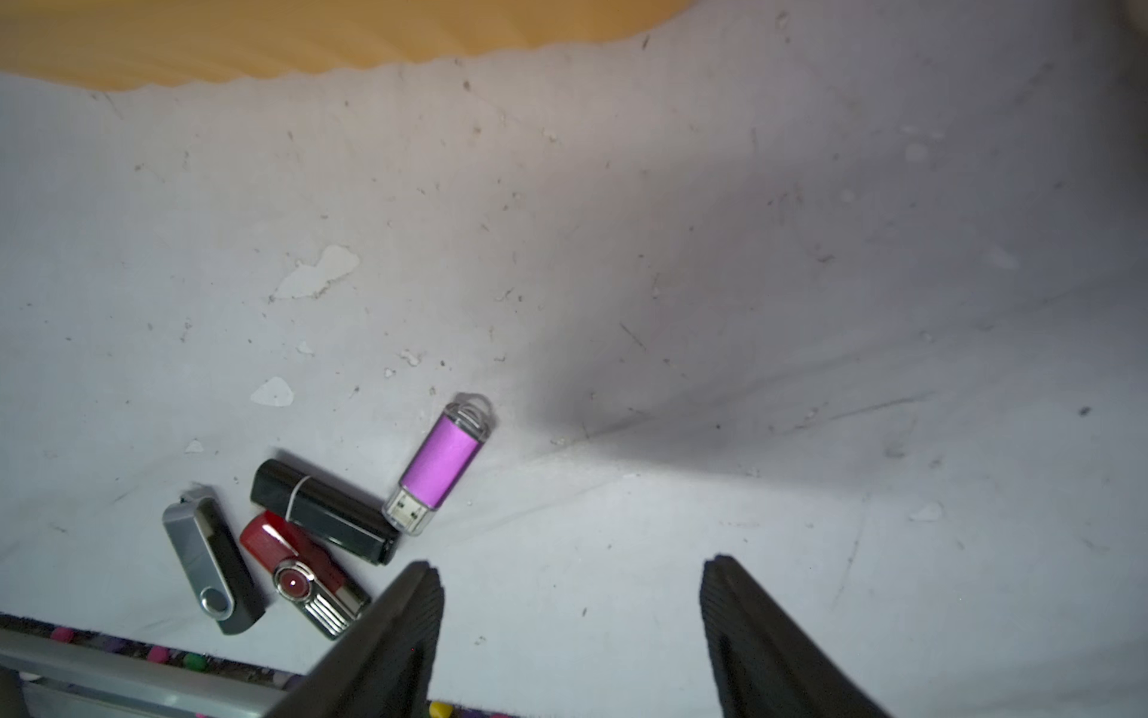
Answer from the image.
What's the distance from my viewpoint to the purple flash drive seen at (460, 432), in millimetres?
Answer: about 139 millimetres
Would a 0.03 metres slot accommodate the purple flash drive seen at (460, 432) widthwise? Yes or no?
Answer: yes
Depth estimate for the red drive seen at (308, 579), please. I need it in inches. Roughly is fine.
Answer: about 6 inches
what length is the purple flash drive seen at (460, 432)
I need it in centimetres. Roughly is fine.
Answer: about 5 centimetres
